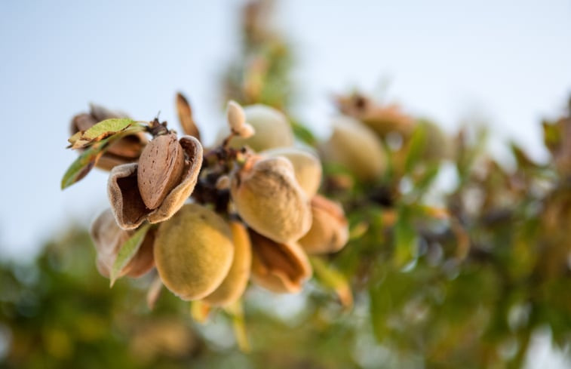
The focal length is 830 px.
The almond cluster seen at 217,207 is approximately ten centimetres in width.
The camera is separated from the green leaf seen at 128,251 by thirty-three centimetres.
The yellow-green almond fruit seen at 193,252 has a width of three centimetres.
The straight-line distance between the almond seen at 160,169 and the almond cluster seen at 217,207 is six centimetres.
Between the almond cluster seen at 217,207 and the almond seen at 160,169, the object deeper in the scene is the almond cluster.
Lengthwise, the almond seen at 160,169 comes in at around three centimetres.
